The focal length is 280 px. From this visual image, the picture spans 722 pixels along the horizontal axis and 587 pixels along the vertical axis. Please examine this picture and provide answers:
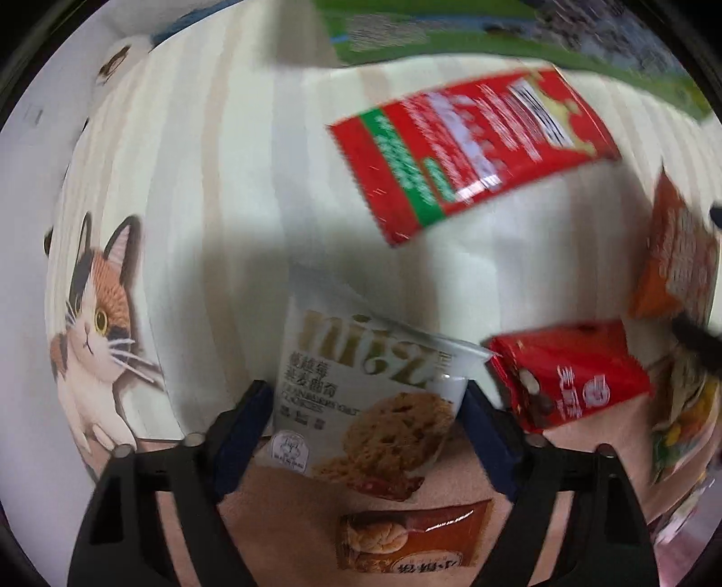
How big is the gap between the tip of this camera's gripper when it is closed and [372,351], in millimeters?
40

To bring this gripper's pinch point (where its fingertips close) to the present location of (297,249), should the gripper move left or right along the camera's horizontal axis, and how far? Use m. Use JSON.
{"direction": "left", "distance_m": 0.027}

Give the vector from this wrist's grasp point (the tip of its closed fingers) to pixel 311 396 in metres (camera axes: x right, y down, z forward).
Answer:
(-0.019, -0.002, -0.034)

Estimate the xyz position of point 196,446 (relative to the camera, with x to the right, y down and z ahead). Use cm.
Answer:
(-5.0, 4.2, 6.4)

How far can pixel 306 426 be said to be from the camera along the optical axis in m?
0.098

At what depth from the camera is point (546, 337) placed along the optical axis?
0.326ft

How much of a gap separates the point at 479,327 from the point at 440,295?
0.021 metres

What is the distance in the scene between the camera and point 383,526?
11.9 cm

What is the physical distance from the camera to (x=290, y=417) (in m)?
0.098

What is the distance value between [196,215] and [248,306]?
0.053 metres

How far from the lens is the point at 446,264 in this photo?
10.5cm

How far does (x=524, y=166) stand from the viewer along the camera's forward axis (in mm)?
90

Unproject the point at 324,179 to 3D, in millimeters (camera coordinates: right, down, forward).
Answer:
(-16, -52, 106)

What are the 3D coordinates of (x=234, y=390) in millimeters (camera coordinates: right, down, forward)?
(-60, 39, 113)

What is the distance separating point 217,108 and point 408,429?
183 mm

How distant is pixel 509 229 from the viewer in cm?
10.0

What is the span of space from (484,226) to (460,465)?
11.2 cm

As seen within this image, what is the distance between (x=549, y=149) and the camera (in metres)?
0.087

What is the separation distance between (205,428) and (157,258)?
91 mm

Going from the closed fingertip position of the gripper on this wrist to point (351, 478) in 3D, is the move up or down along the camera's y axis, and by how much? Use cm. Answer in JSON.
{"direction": "down", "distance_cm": 3.6}

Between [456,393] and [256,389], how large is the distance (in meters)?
0.076

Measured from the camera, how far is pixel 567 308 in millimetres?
102
